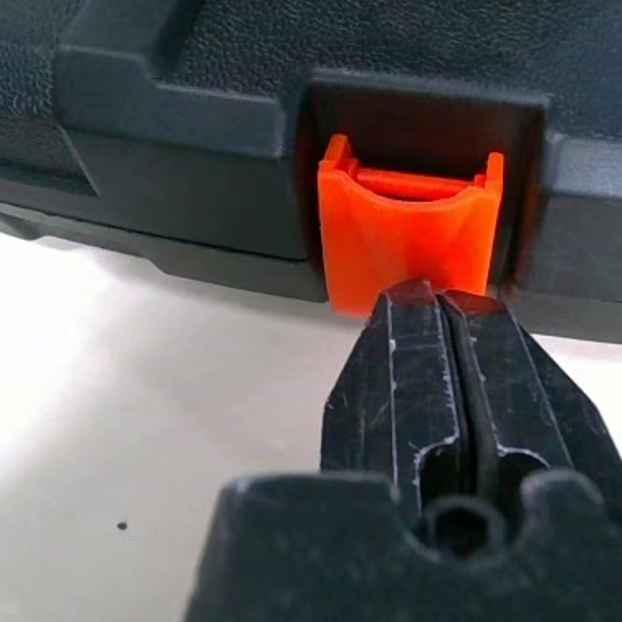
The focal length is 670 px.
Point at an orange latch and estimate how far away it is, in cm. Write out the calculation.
Pixel: (409, 232)
Opposite edges: (320, 222), (493, 241)
Apparent span = √((493 - 320)² + (241 - 222)²) = 174 px
Physical span ≈ 2.6 cm
Depth = focal length × physical span / apparent span = 670 × 2.6 / 174 = 10.0 cm
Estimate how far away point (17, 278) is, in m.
0.152
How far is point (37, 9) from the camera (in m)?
0.102
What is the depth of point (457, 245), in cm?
9.5
